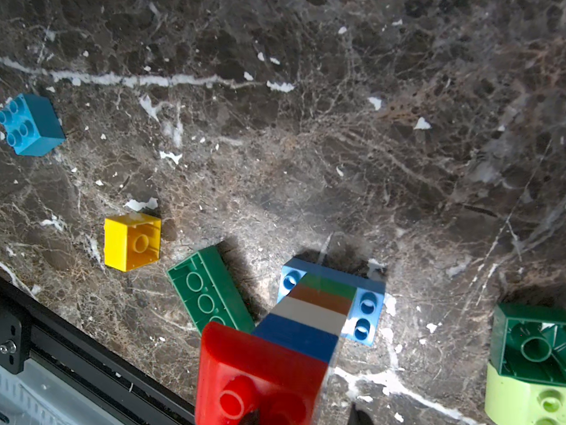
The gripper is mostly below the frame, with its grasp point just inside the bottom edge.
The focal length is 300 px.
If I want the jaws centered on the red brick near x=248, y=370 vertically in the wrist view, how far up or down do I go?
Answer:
14mm up
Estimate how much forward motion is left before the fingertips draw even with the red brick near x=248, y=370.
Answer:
6mm
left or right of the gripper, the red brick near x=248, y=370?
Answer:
left
